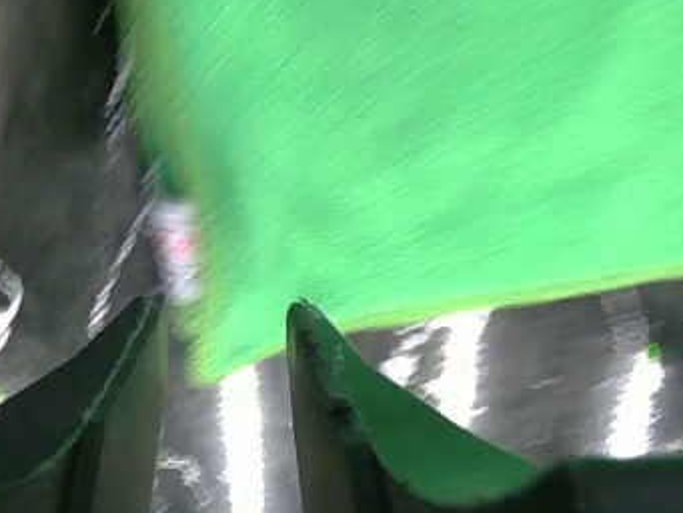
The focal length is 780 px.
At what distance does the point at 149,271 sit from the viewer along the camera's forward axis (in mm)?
198

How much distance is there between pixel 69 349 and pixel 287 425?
0.074 meters

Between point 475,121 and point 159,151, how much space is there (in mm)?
80

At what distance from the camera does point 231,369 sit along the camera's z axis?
0.733 ft

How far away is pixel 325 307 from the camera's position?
0.218 m

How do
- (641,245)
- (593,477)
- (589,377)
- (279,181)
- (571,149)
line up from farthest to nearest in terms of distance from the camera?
(589,377) > (641,245) > (571,149) > (279,181) > (593,477)

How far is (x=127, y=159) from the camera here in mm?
180

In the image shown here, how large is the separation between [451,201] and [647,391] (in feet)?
0.406

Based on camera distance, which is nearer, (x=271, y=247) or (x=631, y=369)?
(x=271, y=247)

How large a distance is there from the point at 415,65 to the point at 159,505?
155 millimetres

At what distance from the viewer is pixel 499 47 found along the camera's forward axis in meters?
0.193

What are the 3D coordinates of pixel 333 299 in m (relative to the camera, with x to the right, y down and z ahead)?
(-0.003, 0.012, 0.218)

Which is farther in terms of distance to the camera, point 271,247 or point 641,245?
point 641,245

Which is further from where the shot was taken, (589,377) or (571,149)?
(589,377)

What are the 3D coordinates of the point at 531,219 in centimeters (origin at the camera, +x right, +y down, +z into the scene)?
(5.2, -1.0, 22.3)

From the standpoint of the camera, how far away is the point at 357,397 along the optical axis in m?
0.098

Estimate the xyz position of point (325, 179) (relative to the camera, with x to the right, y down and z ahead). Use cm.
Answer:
(-0.4, -1.9, 19.6)

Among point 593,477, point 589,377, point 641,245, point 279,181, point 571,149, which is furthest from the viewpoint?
point 589,377

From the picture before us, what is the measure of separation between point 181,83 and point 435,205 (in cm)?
7.6

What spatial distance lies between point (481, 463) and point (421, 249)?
0.142m

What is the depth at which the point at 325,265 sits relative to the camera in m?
0.210

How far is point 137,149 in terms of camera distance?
180 mm

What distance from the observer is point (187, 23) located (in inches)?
6.50
